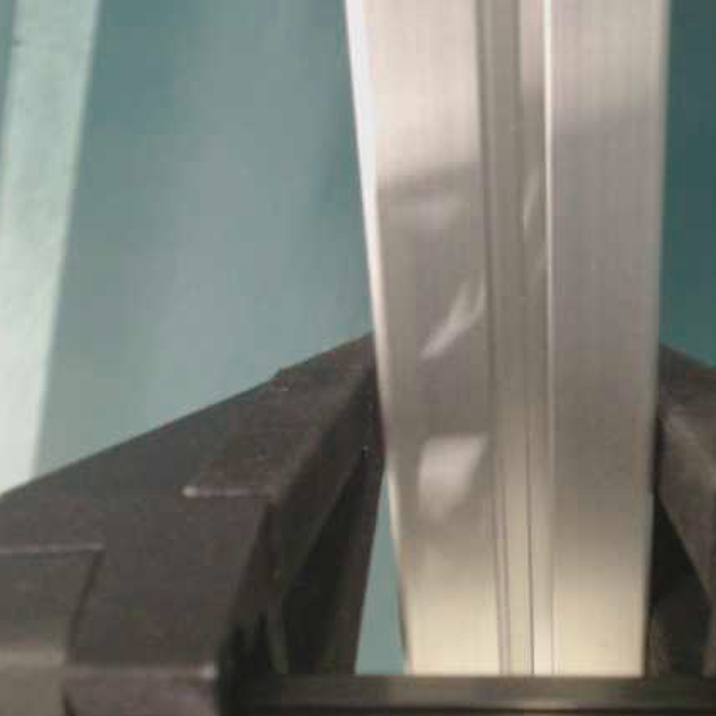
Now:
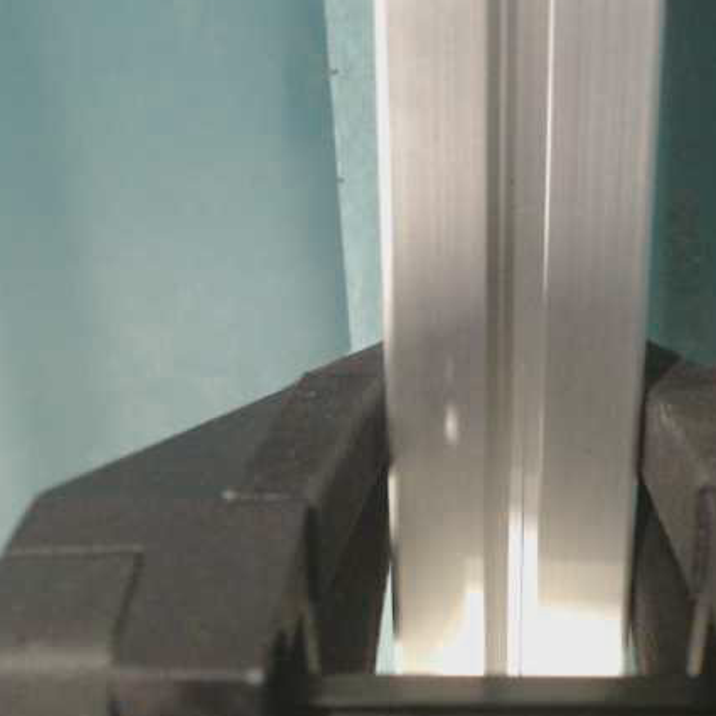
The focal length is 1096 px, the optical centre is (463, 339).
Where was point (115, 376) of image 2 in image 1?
out of view
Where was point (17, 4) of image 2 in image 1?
out of view
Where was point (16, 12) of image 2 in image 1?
out of view
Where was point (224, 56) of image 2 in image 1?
out of view
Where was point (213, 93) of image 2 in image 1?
out of view
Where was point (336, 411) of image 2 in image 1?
on the gripper
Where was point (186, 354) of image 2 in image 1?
out of view
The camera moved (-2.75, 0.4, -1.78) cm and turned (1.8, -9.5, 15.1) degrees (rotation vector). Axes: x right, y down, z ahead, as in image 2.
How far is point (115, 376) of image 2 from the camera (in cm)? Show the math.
Match in image 1: out of view, so can't triangulate
Estimated depth ≈ 21.4 cm
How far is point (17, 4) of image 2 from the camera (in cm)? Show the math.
Match in image 1: out of view, so can't triangulate
Estimated depth ≈ 18.7 cm
